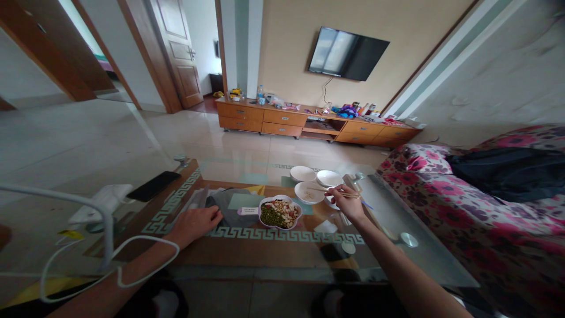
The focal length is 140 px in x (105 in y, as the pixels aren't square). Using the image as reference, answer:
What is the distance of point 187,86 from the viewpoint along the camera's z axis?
7.278 ft

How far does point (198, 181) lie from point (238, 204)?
563 millimetres

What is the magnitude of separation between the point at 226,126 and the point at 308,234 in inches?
70.94

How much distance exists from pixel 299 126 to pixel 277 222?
61.19 inches

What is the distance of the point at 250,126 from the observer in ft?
5.758

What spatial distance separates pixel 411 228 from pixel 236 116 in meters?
2.061

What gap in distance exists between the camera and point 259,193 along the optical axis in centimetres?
87.9

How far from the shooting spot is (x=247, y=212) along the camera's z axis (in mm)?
424

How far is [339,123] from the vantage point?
2.214 meters

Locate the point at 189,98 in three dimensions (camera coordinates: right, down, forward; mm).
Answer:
(-1606, -1438, 2446)

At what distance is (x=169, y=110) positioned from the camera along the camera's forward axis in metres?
2.174

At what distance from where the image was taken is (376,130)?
1860 mm

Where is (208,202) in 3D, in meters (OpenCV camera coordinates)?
(-0.360, 0.284, 0.689)

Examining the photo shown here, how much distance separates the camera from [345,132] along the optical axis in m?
1.859

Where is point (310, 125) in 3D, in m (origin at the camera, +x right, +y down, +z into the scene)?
(0.439, -0.642, 1.964)

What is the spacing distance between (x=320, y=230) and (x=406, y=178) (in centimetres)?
88.6

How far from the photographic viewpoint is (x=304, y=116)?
5.419 ft
